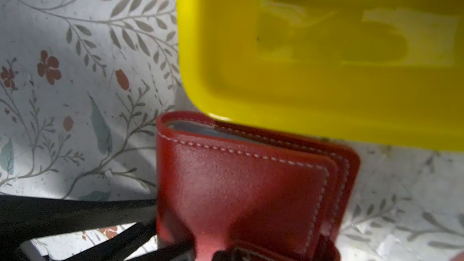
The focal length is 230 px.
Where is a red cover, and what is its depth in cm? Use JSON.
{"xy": [257, 196], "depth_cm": 8.5}
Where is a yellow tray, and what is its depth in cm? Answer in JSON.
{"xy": [435, 65], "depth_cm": 7.2}
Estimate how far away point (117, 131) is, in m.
0.12
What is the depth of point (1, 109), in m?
0.15
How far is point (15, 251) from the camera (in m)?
0.09
